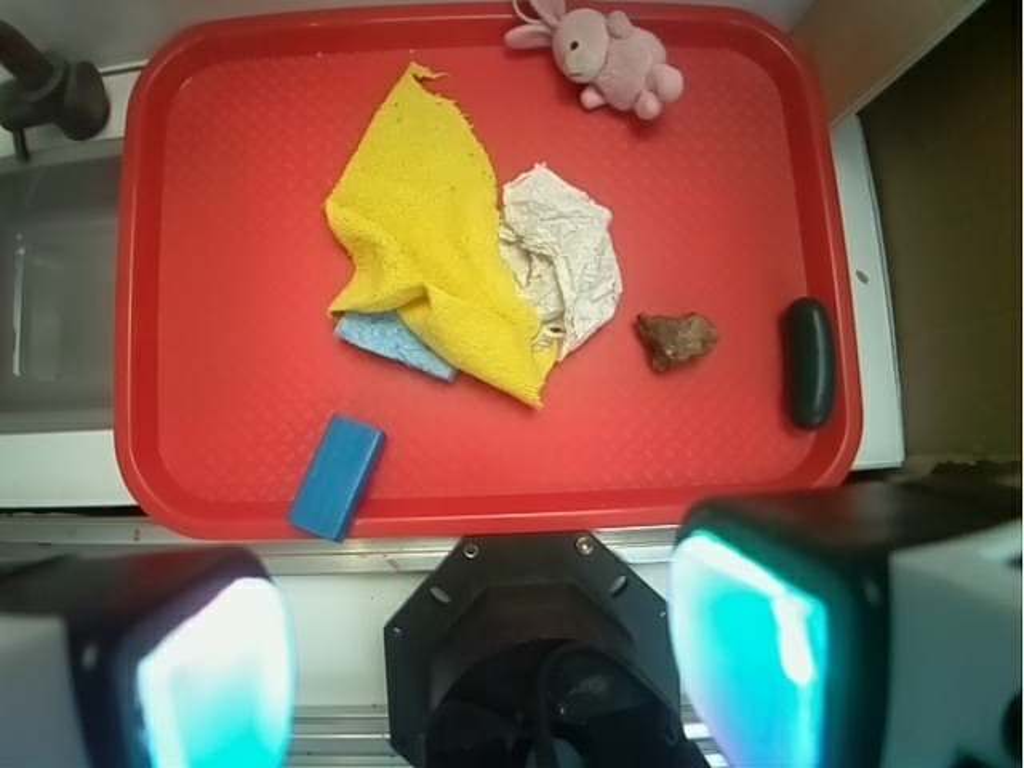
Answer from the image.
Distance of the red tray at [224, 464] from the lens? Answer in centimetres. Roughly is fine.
approx. 29cm
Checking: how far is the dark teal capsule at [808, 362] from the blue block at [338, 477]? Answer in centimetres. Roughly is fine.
approx. 27cm
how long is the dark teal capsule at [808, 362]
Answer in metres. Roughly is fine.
approx. 0.07m
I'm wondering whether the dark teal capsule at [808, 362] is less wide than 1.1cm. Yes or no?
no
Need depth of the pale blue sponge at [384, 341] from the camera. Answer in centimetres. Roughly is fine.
approx. 29cm
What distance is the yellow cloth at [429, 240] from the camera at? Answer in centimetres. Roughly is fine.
approx. 29cm
